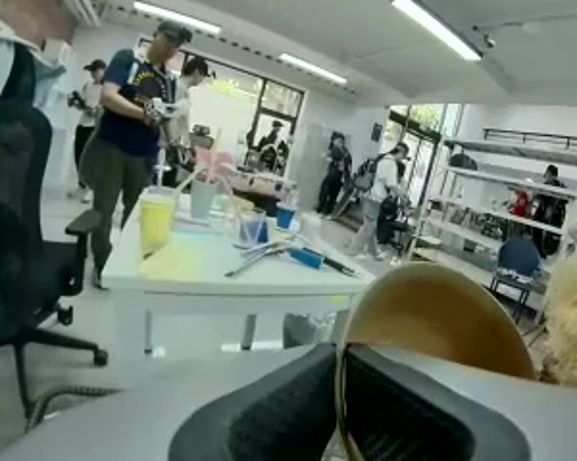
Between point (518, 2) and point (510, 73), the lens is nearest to point (518, 2).
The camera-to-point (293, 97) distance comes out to 4.95 metres.
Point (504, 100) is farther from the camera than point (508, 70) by 0.41 metres.
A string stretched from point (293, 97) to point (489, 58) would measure 3.33 metres.
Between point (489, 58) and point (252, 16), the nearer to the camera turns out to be point (489, 58).
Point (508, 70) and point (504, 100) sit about 0.52 metres from each other.
